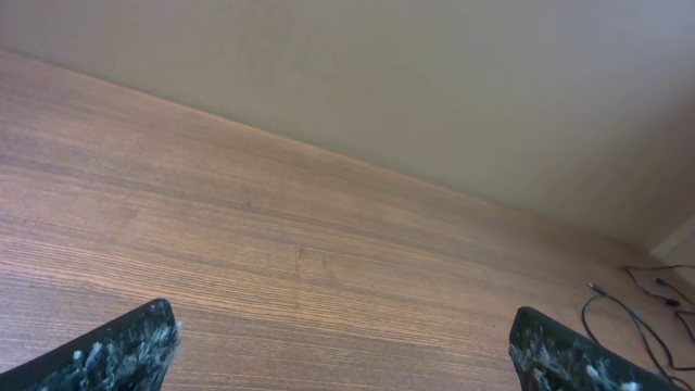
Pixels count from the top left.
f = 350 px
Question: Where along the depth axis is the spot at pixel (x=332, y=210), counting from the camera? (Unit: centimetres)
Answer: 48cm

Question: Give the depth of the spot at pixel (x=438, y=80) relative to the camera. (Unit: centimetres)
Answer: 60cm

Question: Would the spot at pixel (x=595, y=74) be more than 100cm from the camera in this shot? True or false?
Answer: False

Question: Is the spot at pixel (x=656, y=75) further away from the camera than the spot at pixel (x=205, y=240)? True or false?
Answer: True

